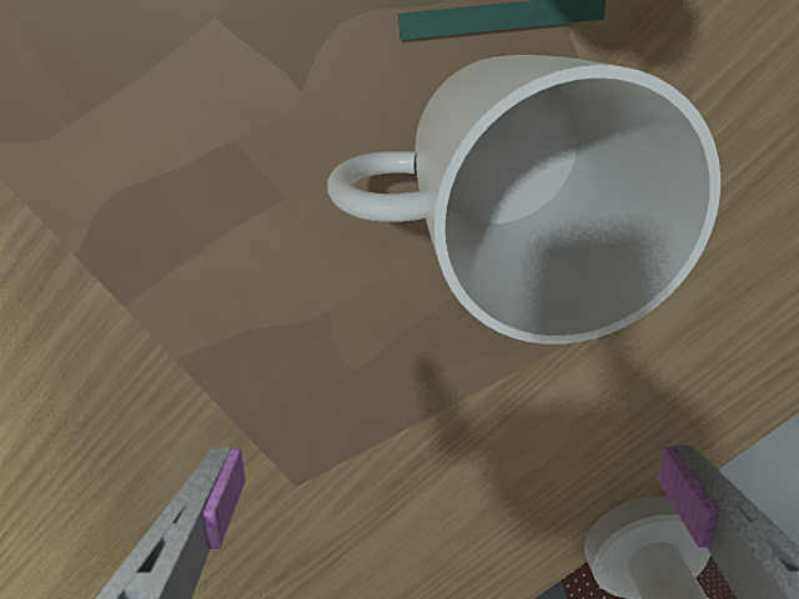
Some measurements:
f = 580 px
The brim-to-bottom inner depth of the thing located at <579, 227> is 5 inches.
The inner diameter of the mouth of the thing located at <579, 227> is 4 inches.
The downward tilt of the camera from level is 63°.
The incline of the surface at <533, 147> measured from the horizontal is 0°.
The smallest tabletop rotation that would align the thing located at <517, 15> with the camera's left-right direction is 5°.
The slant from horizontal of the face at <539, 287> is 89°.
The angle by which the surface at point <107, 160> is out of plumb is 90°.
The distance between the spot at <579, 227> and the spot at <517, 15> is 4 inches.
